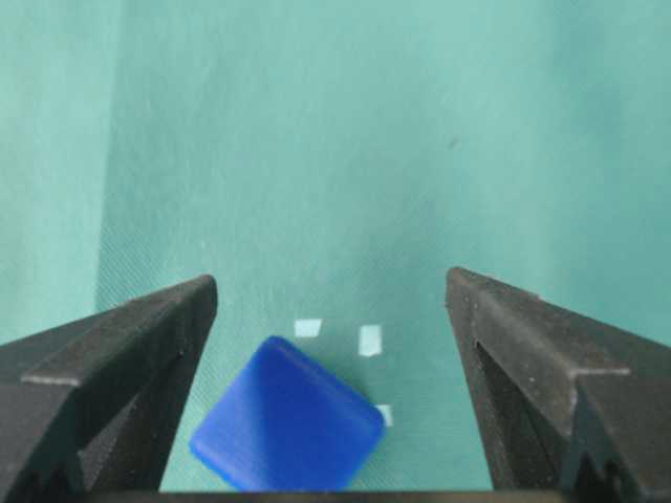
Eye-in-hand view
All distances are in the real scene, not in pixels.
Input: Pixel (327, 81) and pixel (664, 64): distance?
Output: approx 12.3 centimeters
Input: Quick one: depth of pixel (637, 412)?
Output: Somewhere near 8.0 centimeters.
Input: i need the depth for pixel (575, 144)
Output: Around 24.3 centimeters.
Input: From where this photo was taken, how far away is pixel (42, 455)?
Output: I'd say 8.7 centimeters.
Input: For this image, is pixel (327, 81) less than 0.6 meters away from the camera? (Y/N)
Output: Y
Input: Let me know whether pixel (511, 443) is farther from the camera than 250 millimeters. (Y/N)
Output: N
